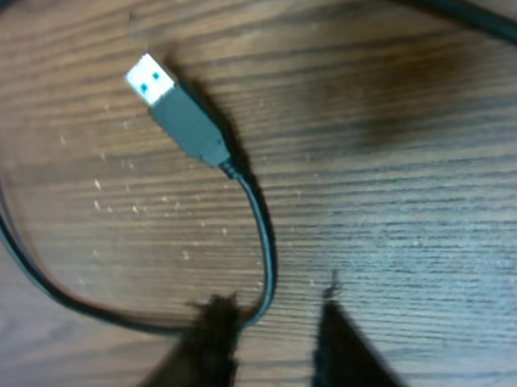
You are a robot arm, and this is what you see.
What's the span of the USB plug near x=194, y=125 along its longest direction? It's about 1.6 in long.
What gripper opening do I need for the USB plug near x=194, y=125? I'd estimate 0.6 in.
